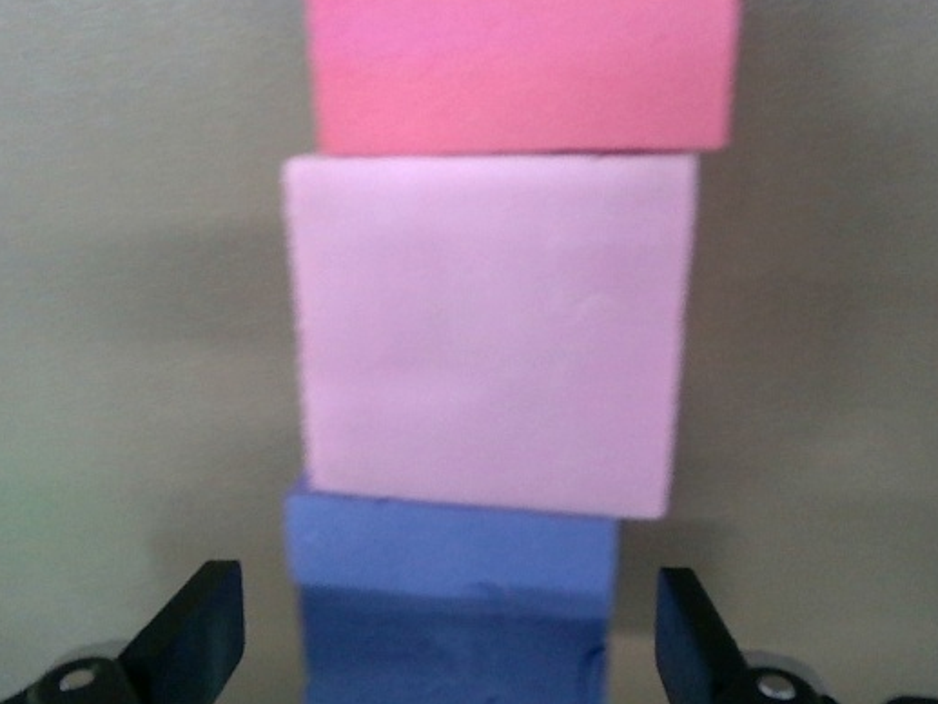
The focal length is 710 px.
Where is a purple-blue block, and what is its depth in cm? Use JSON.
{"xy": [454, 646], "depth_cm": 13.0}
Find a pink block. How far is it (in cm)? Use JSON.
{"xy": [490, 329], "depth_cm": 11.0}
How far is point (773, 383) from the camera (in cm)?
16.7
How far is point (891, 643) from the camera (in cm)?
18.7
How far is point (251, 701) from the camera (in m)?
0.234
